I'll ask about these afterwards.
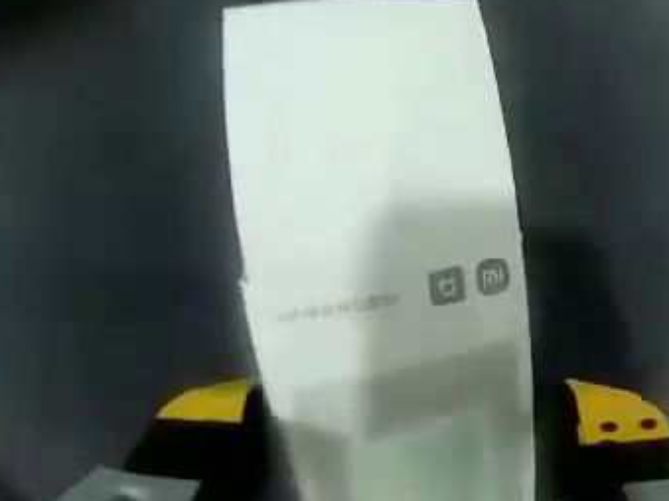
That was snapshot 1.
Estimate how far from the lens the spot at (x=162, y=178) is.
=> 5.7 inches
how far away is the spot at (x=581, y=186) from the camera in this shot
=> 6.5 inches
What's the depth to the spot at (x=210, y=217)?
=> 5.9 inches
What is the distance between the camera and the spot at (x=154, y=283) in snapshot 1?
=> 5.9 inches
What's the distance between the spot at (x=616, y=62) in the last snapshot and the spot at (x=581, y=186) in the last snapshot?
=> 2.9 inches
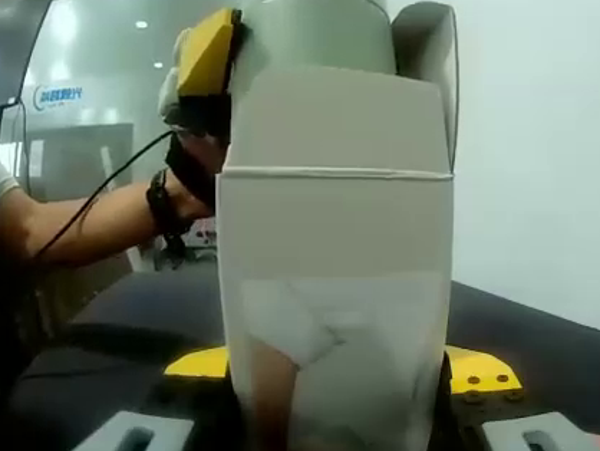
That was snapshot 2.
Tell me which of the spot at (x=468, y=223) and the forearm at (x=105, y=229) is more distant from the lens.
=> the spot at (x=468, y=223)
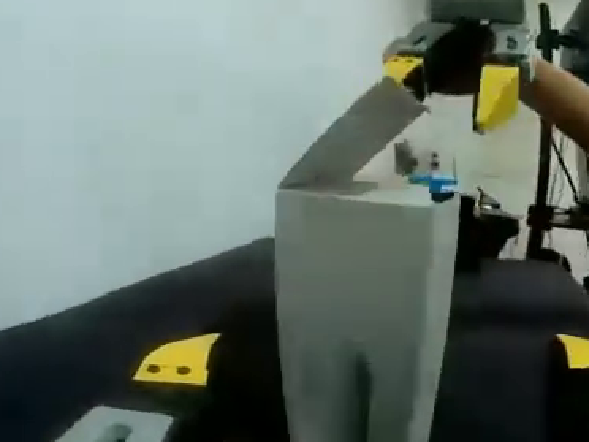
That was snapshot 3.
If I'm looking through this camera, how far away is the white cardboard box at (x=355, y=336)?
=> 4.8 inches
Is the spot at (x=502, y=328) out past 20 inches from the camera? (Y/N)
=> N
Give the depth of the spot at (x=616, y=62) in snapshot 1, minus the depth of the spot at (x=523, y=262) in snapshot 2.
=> -9.4 inches
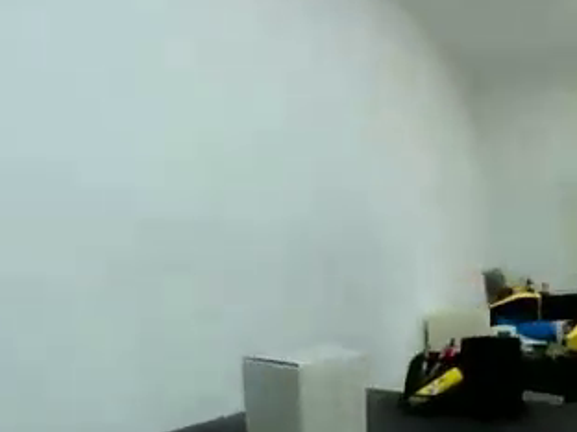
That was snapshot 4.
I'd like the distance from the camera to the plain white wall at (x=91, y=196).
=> 22.2 inches
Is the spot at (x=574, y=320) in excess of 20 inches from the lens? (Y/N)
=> N
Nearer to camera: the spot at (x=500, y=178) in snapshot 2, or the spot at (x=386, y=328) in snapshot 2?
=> the spot at (x=386, y=328) in snapshot 2
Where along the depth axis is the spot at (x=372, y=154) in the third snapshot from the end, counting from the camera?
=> 2.9 inches
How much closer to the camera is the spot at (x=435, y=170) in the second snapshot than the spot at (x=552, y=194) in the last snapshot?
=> 78.4 inches
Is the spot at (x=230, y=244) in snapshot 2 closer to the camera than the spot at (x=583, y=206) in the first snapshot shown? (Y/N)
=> Y
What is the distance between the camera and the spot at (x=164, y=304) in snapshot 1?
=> 5.9 inches
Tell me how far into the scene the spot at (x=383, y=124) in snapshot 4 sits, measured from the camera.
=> 53.2 inches
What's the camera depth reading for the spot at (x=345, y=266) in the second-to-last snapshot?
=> 4.7 inches
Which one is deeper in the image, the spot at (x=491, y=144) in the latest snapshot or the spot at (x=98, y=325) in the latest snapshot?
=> the spot at (x=491, y=144) in the latest snapshot
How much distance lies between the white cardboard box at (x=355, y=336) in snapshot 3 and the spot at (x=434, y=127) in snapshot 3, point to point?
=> 95.6 inches
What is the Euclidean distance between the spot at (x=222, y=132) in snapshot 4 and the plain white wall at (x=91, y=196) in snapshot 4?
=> 12.7 inches
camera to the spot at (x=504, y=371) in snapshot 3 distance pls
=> 9.4 inches
